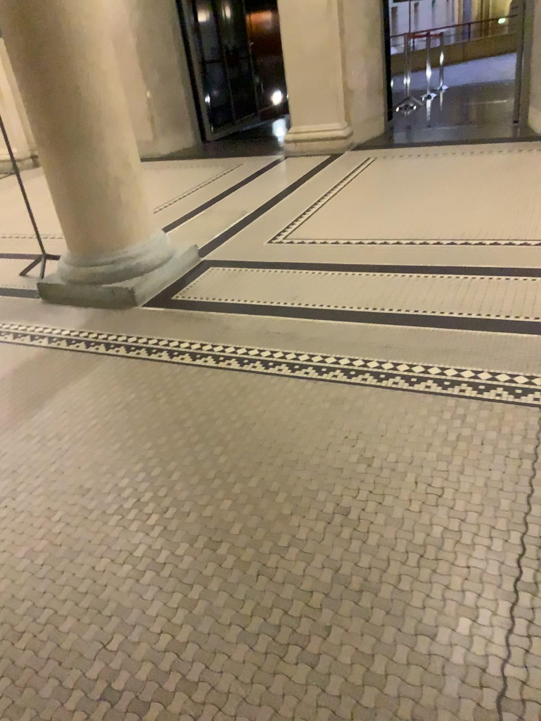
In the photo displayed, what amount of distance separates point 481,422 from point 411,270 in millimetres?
1402

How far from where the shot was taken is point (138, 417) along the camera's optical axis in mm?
2367

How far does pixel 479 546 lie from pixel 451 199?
126 inches

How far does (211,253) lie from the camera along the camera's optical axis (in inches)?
153

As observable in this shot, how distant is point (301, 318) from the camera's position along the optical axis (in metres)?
2.95

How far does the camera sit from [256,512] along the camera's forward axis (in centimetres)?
182

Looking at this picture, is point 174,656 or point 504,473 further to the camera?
point 504,473

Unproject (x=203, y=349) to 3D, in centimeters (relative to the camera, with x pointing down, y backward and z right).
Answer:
(-2, -280, -31)

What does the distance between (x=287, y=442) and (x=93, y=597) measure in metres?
0.80

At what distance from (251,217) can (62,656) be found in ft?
11.6

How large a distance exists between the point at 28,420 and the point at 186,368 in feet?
2.24

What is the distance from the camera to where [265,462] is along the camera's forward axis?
2.02 metres

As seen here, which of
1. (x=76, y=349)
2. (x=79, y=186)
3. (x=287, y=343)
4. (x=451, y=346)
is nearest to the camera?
(x=451, y=346)

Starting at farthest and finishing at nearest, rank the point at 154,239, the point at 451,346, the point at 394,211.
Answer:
the point at 394,211
the point at 154,239
the point at 451,346

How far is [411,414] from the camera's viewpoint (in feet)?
7.05

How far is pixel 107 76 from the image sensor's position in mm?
3094

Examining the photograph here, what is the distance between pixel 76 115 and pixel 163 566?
2423mm

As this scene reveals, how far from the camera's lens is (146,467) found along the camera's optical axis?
2.08m

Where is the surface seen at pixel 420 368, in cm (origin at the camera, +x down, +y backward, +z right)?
(7, -241, 60)

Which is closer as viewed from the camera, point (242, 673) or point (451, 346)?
point (242, 673)

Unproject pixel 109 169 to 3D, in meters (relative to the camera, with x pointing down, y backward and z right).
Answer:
(-0.99, -3.25, -0.86)

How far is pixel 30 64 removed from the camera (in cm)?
297

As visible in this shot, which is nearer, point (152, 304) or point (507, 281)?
point (507, 281)
